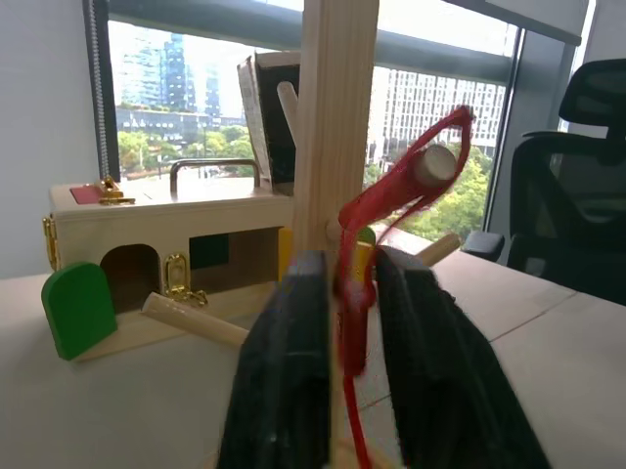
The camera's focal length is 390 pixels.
Could you figure out which of the spot at pixel (114, 191) and the spot at pixel (274, 297) is farther away?
Answer: The spot at pixel (114, 191)
Depth comparison between the red keychain seen at (391, 195) and the spot at pixel (24, 76): which is farther?
Answer: The spot at pixel (24, 76)
Relative to the camera, is the spot at pixel (263, 41) farther off than the spot at pixel (382, 302)?
Answer: Yes
What's the camera's distance to the spot at pixel (46, 91) in inches?
Answer: 22.7 inches
How much distance lies between the red keychain seen at (391, 195) and the spot at pixel (46, 91), point to point in inches?
Answer: 26.4 inches
distance from camera to the spot at pixel (166, 15) in inches?
Answer: 28.7 inches
Measure the spot at pixel (274, 297) to the spot at pixel (166, 15), straight line. I need it in inches.
Answer: 32.6 inches
